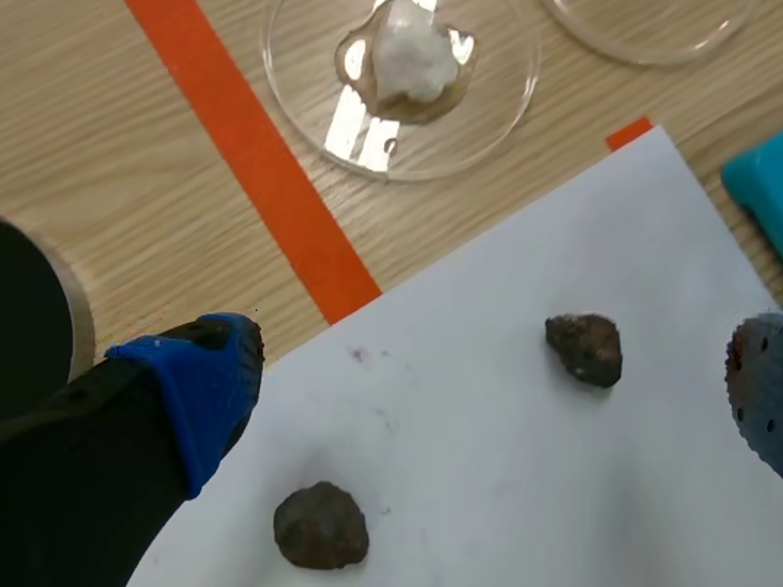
What horizontal direction, left or right, takes the white paper at [570, 535] to the small brown mineral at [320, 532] in this picture? -> left
To get to the petri dish at [307, 16], what vertical direction in the photo does the small brown mineral need to move in? -> up
What horizontal direction, left or right, takes the petri dish at [307, 16] to the white paper at [570, 535] in this picture? -> right
Compared to the petri dish at [307, 16], is the white paper at [570, 535] down or up on screen? -> down
